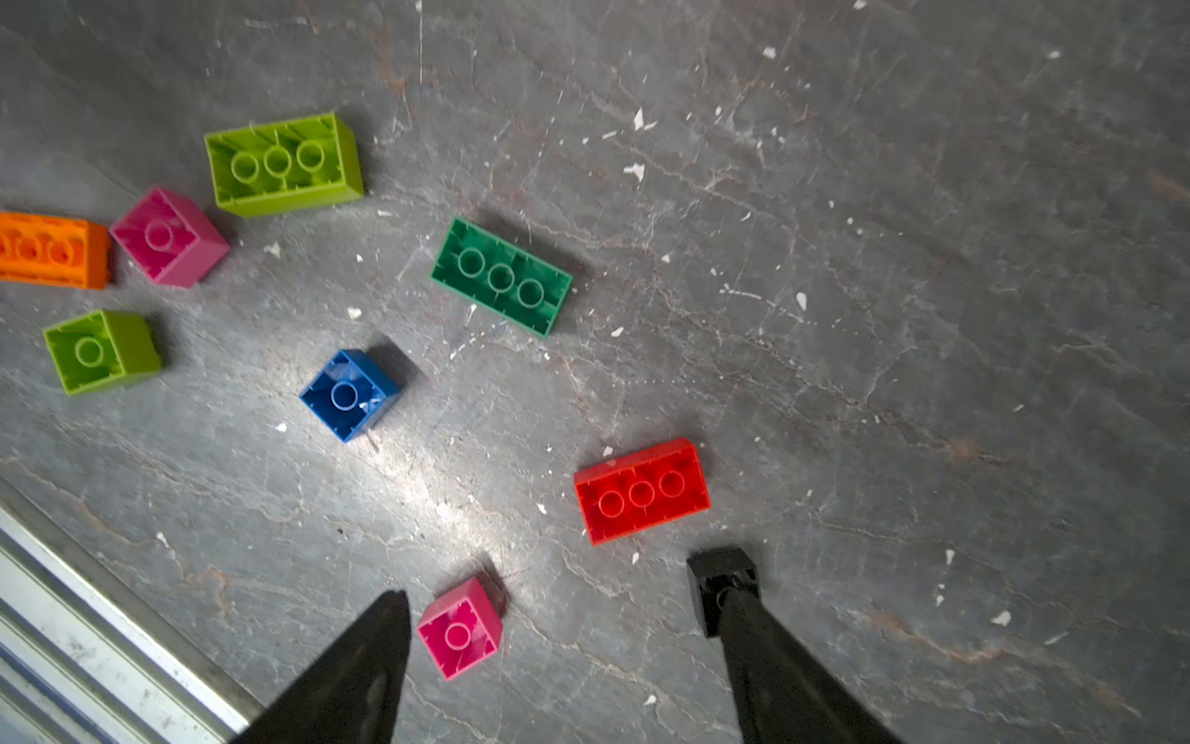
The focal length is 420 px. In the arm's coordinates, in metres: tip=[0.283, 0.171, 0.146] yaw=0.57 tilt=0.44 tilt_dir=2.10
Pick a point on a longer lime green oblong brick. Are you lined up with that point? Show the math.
Longer lime green oblong brick: at (282, 166)
Where the gripper would land: (570, 464)
Error right in the picture ≈ -0.145 m
Error up in the picture ≈ 0.142 m
Picture right, in the arm's axes = (cos(yaw), sin(yaw)) = (cos(0.57), sin(0.57)) = (0.842, 0.540)
Picture up, in the arm's axes = (-sin(yaw), cos(yaw)) = (-0.540, 0.842)
Move = error right × picture right + error up × picture up = -0.145 × (0.842, 0.540) + 0.142 × (-0.540, 0.842) = (-0.199, 0.041) m
Goal = tip + move = (0.283, 0.171) + (-0.199, 0.041) = (0.084, 0.212) m
Length of the move = √((-0.199)² + 0.041²) = 0.203 m
Lined up (within 0.02 m)? 0.203 ≥ 0.02, so no
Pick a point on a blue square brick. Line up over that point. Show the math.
Blue square brick: at (349, 396)
Where the gripper would land: (570, 464)
Error right in the picture ≈ -0.114 m
Error up in the picture ≈ 0.035 m
Picture right, in the arm's axes = (cos(yaw), sin(yaw)) = (cos(0.57), sin(0.57)) = (0.842, 0.540)
Picture up, in the arm's axes = (-sin(yaw), cos(yaw)) = (-0.540, 0.842)
Move = error right × picture right + error up × picture up = -0.114 × (0.842, 0.540) + 0.035 × (-0.540, 0.842) = (-0.115, -0.032) m
Goal = tip + move = (0.283, 0.171) + (-0.115, -0.032) = (0.168, 0.139) m
Length of the move = √((-0.115)² + (-0.032)²) = 0.119 m
Already lined up (within 0.02 m)? 0.119 ≥ 0.02, so no
